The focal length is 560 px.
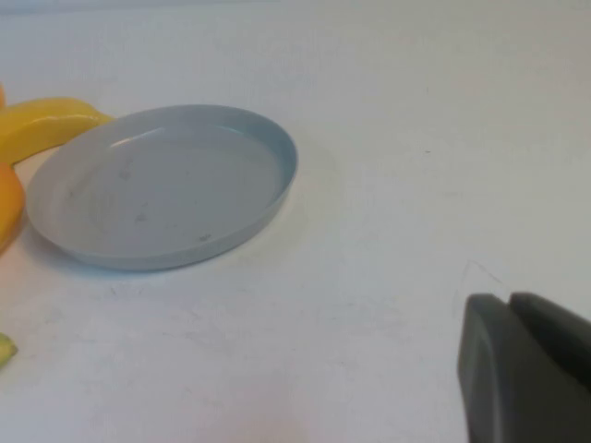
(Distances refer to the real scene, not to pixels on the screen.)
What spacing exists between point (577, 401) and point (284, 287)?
0.263 meters

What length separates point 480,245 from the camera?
35.4cm

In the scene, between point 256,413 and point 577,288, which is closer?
point 256,413

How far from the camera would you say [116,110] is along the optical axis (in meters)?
0.533

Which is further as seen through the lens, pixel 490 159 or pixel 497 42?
pixel 497 42

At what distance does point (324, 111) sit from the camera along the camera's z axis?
0.509 metres

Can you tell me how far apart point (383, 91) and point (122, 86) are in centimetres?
26.5

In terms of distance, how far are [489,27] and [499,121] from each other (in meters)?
0.230

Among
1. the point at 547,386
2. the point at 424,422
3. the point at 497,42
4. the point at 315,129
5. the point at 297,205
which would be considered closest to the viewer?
the point at 547,386

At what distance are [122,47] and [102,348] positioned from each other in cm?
46.7

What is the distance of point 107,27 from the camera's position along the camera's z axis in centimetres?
72.6

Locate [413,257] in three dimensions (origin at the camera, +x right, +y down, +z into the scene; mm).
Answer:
(74, 15, 349)

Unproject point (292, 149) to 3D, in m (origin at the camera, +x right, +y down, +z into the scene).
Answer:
(-0.001, -0.065, 0.432)

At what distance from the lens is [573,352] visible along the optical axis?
0.301ft

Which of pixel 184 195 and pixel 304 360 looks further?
pixel 184 195

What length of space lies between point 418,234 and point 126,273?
0.619 feet

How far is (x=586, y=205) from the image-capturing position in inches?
14.98

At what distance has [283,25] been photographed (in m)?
0.694

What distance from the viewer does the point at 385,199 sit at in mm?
398

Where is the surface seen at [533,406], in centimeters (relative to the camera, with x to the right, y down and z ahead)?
(3.1, 2.3, 7.4)

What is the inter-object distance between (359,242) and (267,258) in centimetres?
6.1

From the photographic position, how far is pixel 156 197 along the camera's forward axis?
1.350 feet

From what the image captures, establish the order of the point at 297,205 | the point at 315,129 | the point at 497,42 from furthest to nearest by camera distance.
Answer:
the point at 497,42 > the point at 315,129 > the point at 297,205
